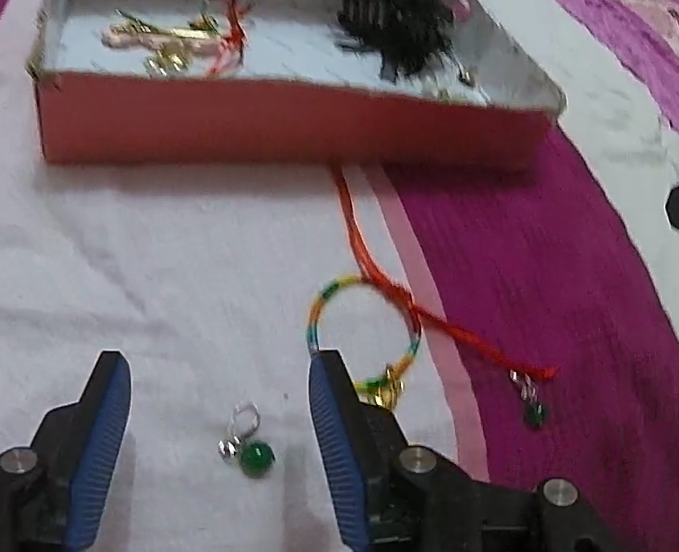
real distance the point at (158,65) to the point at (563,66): 37.9cm.
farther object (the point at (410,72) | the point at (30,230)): The point at (410,72).
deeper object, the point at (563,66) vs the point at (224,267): The point at (563,66).
